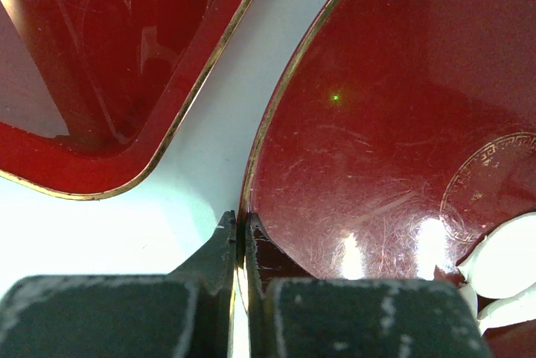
Prompt: Suppose the image is cut in two down the middle and only the left piece is saved. Is the white dough at (517, 262) in the saved piece?
Response: no

Prompt: If the camera pans right, will the square red tray at (77, 89) drift toward the middle of the frame?
Response: no

